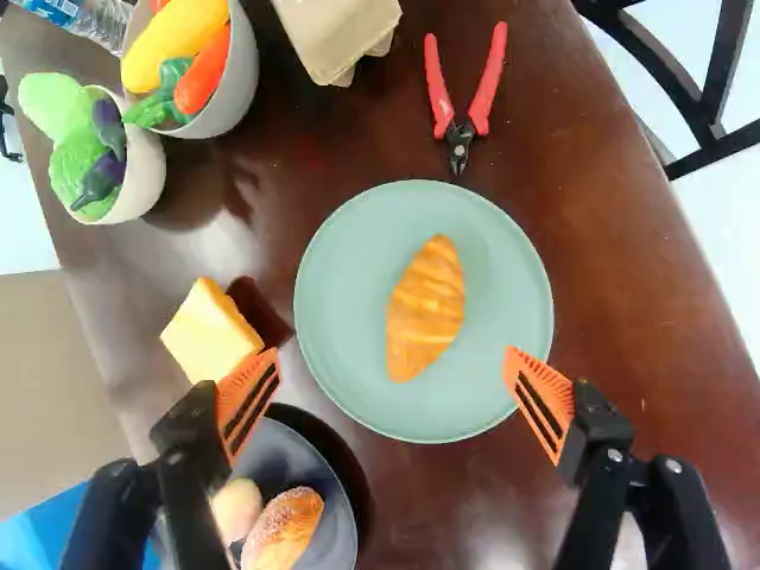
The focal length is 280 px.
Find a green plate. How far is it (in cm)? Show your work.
Pixel: (358, 255)
Edge pixels: (356, 418), (487, 202)
Size in the image = √((487 − 356)² + (418 − 202)²) = 253 px
Real size ≈ 25.2 cm
Depth = focal length × real size / size in the image = 280 × 25.2 / 253 = 27.9 cm
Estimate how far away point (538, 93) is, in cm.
23.7
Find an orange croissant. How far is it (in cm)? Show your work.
Pixel: (425, 305)
Edge pixels: (425, 244), (425, 366)
Size in the image = 366 − 244 = 122 px
Real size ≈ 11.1 cm
Depth = focal length × real size / size in the image = 280 × 11.1 / 122 = 25.5 cm
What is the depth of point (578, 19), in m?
0.222
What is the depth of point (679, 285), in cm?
21.9
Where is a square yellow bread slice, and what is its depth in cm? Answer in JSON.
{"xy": [207, 337], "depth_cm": 33.6}
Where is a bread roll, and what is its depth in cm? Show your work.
Pixel: (280, 534)
Edge pixels: (258, 520), (308, 545)
Size in the image = √((308 − 258)² + (545 − 520)²) = 56 px
Real size ≈ 6.3 cm
Depth = focal length × real size / size in the image = 280 × 6.3 / 56 = 31.5 cm
